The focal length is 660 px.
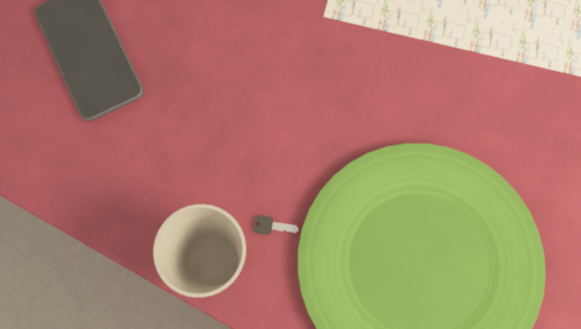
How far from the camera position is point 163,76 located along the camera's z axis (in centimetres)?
72.3

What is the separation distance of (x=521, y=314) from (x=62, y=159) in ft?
1.633

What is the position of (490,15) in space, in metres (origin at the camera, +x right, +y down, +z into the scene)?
(0.223, -0.167, 0.735)

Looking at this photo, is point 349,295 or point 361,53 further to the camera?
point 361,53

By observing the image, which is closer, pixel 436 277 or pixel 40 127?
pixel 436 277

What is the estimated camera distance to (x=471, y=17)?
73.4 centimetres

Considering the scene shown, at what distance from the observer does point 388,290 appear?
2.168 feet

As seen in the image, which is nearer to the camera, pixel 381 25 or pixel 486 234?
pixel 486 234

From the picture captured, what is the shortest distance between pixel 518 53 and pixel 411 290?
0.287m

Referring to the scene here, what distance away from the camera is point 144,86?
0.720 metres

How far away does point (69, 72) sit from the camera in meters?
0.717

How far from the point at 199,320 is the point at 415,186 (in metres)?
0.926

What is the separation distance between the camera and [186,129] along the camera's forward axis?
70.8cm

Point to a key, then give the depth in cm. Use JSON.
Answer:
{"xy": [270, 225], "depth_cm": 67.9}

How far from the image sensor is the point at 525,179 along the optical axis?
0.690 m

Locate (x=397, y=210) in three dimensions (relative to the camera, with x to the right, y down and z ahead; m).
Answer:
(0.111, 0.048, 0.680)

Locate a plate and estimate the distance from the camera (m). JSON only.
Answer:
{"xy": [420, 245], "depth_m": 0.671}

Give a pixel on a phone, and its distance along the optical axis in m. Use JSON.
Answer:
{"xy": [89, 56], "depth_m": 0.721}

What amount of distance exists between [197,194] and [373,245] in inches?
7.48

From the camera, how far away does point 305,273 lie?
2.154ft

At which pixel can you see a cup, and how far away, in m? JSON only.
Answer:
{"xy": [199, 250], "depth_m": 0.673}
